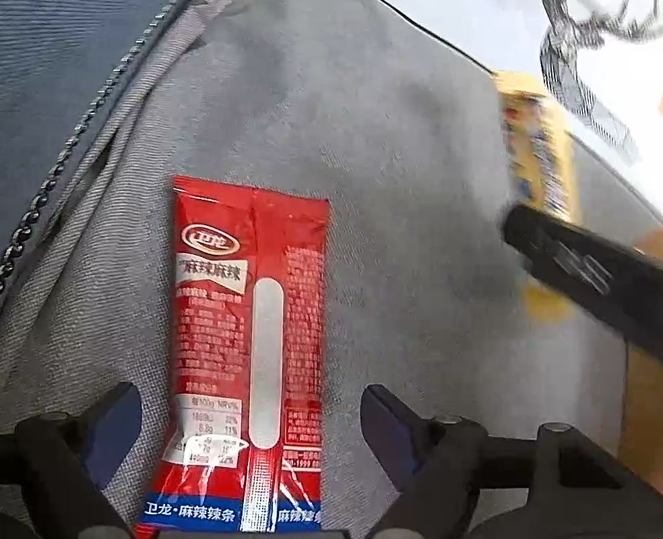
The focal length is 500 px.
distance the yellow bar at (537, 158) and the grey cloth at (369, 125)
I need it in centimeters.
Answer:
That's roughly 8.4 cm.
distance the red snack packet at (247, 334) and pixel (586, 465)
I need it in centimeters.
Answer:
That's roughly 12.0 cm.
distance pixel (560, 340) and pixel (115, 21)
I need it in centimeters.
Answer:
That's roughly 25.3 cm.
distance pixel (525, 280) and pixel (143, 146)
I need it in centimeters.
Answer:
That's roughly 19.7 cm.
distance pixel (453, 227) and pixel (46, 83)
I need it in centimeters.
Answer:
That's roughly 19.2 cm.
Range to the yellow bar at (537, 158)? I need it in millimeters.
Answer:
I'd estimate 206 mm.
